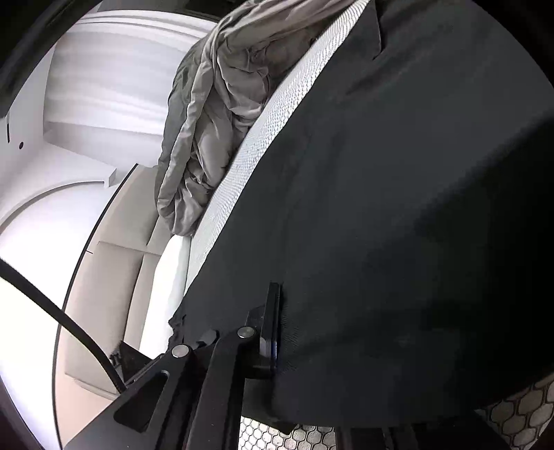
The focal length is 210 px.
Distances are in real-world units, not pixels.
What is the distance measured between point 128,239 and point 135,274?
0.29 meters

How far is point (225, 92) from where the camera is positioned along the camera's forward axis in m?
0.51

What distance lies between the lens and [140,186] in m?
1.49

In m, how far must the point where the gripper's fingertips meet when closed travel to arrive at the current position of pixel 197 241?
0.71

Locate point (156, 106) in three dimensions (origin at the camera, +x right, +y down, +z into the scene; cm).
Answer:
(-114.2, -119.2, 140.3)

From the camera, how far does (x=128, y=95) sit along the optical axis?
1224mm

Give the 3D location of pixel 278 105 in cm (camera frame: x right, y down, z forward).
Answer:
(-1.1, -31.8, 44.0)

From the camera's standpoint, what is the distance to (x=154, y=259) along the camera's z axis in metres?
1.19

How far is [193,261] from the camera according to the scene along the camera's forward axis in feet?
2.41

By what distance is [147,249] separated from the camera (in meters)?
1.21

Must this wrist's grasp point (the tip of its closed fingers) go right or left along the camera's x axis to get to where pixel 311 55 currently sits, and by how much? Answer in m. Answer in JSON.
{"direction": "right", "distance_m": 0.067}

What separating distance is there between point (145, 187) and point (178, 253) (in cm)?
109.1

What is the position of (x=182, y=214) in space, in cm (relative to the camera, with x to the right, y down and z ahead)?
(-39.9, -9.6, 78.6)

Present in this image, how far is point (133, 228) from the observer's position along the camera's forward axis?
1.25 m

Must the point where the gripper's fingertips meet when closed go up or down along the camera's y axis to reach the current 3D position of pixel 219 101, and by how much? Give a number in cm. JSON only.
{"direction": "up", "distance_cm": 45.5}

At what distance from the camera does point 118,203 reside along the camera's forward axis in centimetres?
130.5

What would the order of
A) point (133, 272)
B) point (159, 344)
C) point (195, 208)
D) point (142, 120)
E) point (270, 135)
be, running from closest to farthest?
1. point (270, 135)
2. point (159, 344)
3. point (195, 208)
4. point (133, 272)
5. point (142, 120)

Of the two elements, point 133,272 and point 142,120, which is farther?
point 142,120

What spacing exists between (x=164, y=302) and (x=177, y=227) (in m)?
0.32

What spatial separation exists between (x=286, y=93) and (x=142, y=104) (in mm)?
1818

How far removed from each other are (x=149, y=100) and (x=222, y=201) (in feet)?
5.63

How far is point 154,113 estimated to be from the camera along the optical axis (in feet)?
4.73

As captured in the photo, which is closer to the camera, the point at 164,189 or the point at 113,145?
the point at 164,189

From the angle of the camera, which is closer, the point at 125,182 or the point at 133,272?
the point at 133,272

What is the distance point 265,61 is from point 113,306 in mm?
1369

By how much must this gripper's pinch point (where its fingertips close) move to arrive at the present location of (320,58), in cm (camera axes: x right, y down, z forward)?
(7.4, -39.5, 18.0)

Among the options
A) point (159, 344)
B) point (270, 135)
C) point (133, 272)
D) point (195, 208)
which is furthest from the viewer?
point (133, 272)
